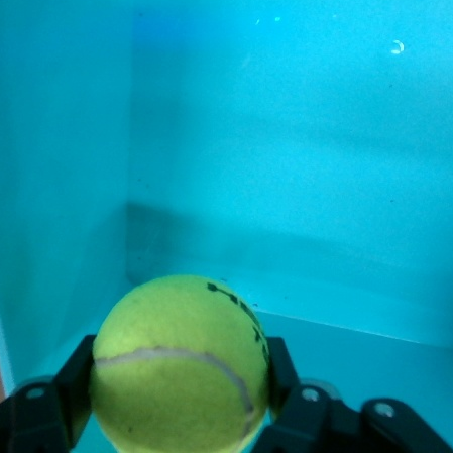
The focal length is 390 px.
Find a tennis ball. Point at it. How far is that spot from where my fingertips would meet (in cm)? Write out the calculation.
Where the fingertips would meet: at (186, 354), depth ~ 16.4 cm
Tennis ball: at (180, 384), depth ~ 12.1 cm
Forward = object depth - fingertip depth = 12.1 - 16.4 = -4.3 cm
Right of the fingertips ~ 0.1 cm
Down from the fingertips ~ -0.6 cm
Distance = sqrt(forward**2 + right**2 + down**2) = sqrt((-4.3)**2 + 0.1**2 + (-0.6)**2) = 4.3 cm
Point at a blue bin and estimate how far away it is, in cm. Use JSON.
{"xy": [305, 137], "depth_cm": 18.6}
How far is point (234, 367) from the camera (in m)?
0.12
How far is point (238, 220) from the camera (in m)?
0.21
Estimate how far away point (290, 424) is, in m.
0.10
